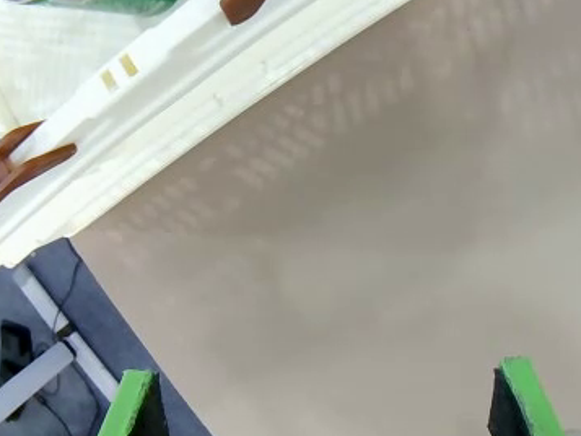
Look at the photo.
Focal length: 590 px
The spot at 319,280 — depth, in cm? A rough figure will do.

about 37 cm

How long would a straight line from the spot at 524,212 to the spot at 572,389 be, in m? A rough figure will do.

about 0.13 m

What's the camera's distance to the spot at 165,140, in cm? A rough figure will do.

about 29 cm

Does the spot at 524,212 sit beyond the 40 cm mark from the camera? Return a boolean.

false

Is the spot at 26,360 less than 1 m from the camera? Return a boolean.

false

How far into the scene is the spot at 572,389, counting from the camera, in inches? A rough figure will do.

about 14 in

